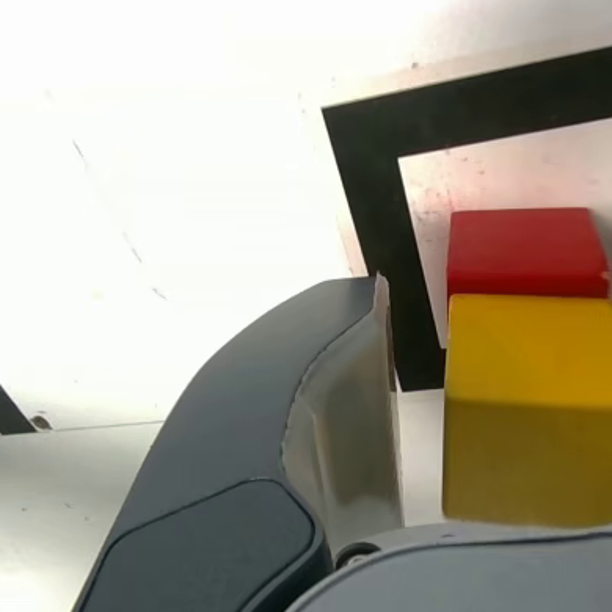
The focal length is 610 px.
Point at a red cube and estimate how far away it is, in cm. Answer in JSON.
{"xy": [520, 251], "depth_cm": 16.1}
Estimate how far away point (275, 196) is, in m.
0.19
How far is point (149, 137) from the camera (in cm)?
18.4
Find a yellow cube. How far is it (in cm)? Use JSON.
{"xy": [545, 397], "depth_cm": 12.2}
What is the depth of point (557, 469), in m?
0.13
